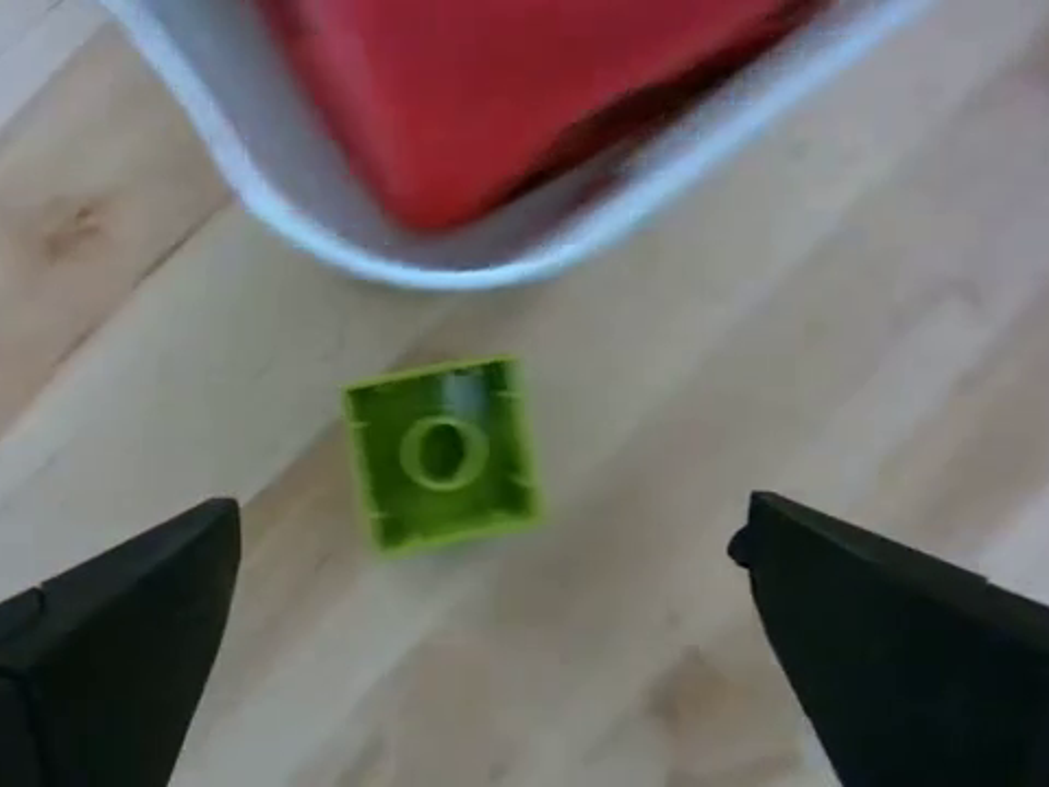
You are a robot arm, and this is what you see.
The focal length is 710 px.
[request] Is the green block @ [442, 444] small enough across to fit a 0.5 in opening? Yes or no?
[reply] no
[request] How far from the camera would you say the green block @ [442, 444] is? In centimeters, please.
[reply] 13.0 cm
